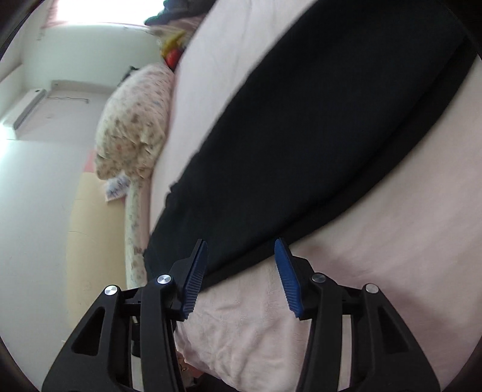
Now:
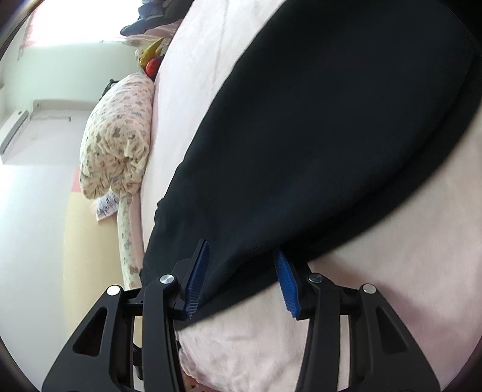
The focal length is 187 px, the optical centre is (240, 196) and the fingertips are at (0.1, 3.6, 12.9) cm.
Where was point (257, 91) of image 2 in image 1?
[265, 98]
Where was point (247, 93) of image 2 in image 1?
[258, 99]
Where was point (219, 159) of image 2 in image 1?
[229, 152]
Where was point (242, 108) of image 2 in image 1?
[253, 111]
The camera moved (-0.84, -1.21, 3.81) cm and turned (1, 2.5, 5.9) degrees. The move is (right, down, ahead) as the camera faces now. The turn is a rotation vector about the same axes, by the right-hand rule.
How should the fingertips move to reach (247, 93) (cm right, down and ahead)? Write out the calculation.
In image 1: (258, 99)
Lens distortion: too large to triangulate
Depth by eye: about 14.7 cm
Right of the camera: about 0.6 cm
Down from the camera: about -9.2 cm
Offset = (right, down, depth) - fingertips = (0.6, -9.2, 14.7) - (0.1, 3.6, 12.9) = (0.5, -12.8, 1.8) cm
If I closed now, would that point be between the fingertips? no
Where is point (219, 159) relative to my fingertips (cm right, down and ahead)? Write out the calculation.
In image 1: (229, 152)
Lens distortion: small
With the camera's turn undone = (229, 152) rotated by (-1, -2.5, -5.9) degrees = (217, 157)
Disparity in x = 217 - 219 = -2 px, too small to triangulate
Depth by eye: about 18.8 cm
Right of the camera = (x - centre x) * depth / focal length = (219 - 240) * 18.8 / 187 = -2.1 cm
Down from the camera = (y - centre y) * depth / focal length = (159 - 196) * 18.8 / 187 = -3.7 cm
Offset = (right, down, depth) - fingertips = (-2.1, -3.7, 18.8) - (0.1, 3.6, 12.9) = (-2.2, -7.3, 5.9) cm
If I closed now, would that point be between the fingertips? no
